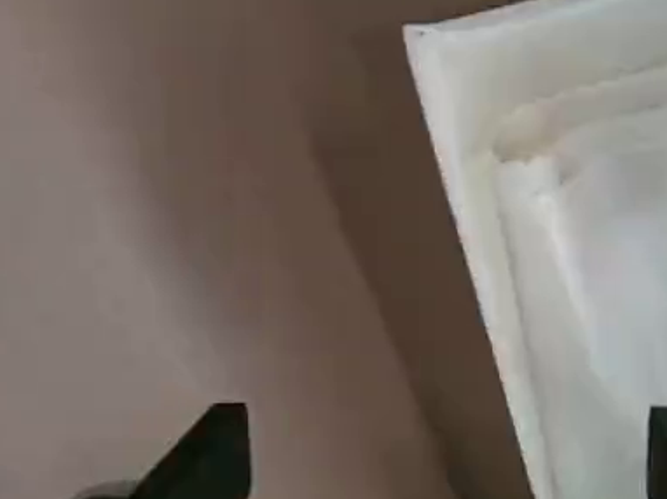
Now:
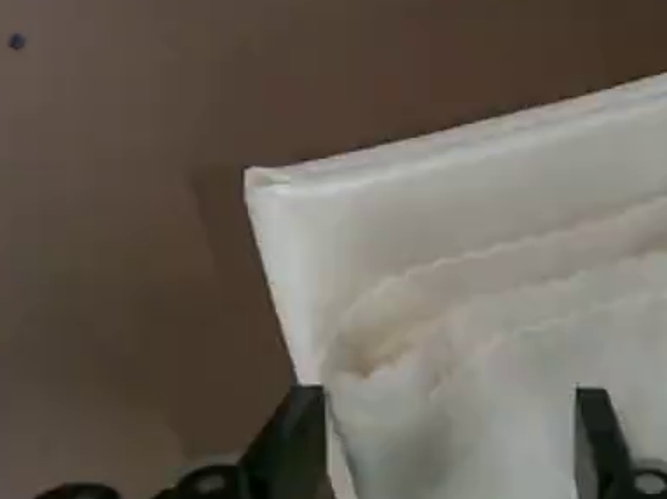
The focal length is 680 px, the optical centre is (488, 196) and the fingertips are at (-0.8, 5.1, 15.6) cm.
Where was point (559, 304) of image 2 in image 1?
[654, 128]
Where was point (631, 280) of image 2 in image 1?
out of view
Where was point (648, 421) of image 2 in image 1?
out of view
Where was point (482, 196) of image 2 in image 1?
[592, 43]
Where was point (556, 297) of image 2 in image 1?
[652, 122]
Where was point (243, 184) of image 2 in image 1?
[402, 37]
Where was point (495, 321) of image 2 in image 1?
[604, 142]
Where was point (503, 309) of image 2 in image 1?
[610, 132]
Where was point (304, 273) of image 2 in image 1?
[453, 106]
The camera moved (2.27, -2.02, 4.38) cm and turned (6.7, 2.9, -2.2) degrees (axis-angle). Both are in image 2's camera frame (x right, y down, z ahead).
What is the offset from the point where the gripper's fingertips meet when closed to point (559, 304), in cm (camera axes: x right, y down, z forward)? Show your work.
Match in image 1: (654, 128)
Lens distortion: small
With the camera's turn undone = (654, 128) rotated by (-6.7, -2.9, 2.2) degrees = (618, 214)
Parallax in y = 214 − 304 = -90 px
Pixels from centre = 214 − 196 = 18 px
Depth = (focal length × move down − pixels from centre × move ahead) / parallax = (680 × (-2.02) − 18 × 4.38) / (-90) = (-1373.6 − 78.84) / (-90) = -1452.44 / (-90) = 16.1 cm
Right of the camera = (x − centre x) × depth / focal length = (559 − 488) × 16.1 / 680 = 1.7 cm
Down from the camera = (y − centre y) × depth / focal length = (304 − 196) × 16.1 / 680 = 2.6 cm
Offset = (right, down, depth) − fingertips = (1.7, 2.6, 16.1) − (-0.8, 5.1, 15.6) = (2.5, -2.5, 0.5) cm
Between the fingers? no
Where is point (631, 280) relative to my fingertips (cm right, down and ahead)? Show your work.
Match in image 1: out of view, so can't triangulate
Estimated depth ≈ 17.2 cm
Right of the camera = (x − centre x) × depth / focal length = (631 − 488) × 17.2 / 680 = 3.6 cm
Down from the camera = (y − centre y) × depth / focal length = (280 − 196) × 17.2 / 680 = 2.1 cm
Offset = (right, down, depth) − fingertips = (3.6, 2.1, 17.2) − (-0.8, 5.1, 15.6) = (4.4, -3.0, 1.6) cm
Between the fingers? no
